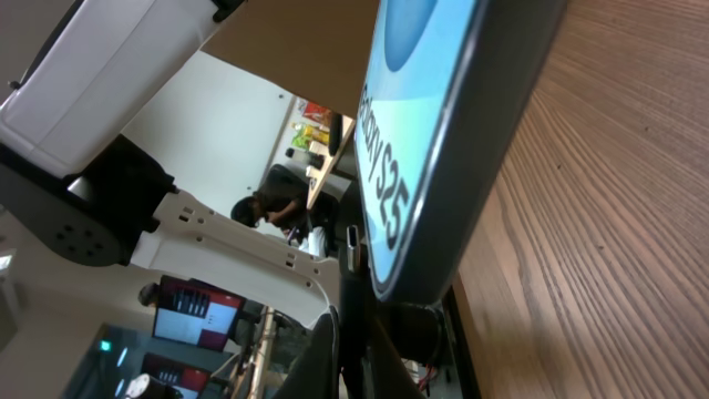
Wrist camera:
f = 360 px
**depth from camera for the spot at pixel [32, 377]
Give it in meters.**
Looking through the camera, the spot at pixel [32, 377] is about 3.088 m away.

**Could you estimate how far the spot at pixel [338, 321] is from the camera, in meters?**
In camera coordinates, the spot at pixel [338, 321] has a depth of 0.084 m.

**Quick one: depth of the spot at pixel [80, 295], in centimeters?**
In camera coordinates, the spot at pixel [80, 295] has a depth of 323.5 cm.

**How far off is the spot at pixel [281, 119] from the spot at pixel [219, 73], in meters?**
The actual distance between the spot at pixel [219, 73] and the spot at pixel [281, 119] is close to 0.531 m.

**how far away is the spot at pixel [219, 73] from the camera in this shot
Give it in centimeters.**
The estimated depth of the spot at pixel [219, 73] from the camera is 255.2 cm.

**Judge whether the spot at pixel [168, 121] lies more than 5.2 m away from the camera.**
Nope

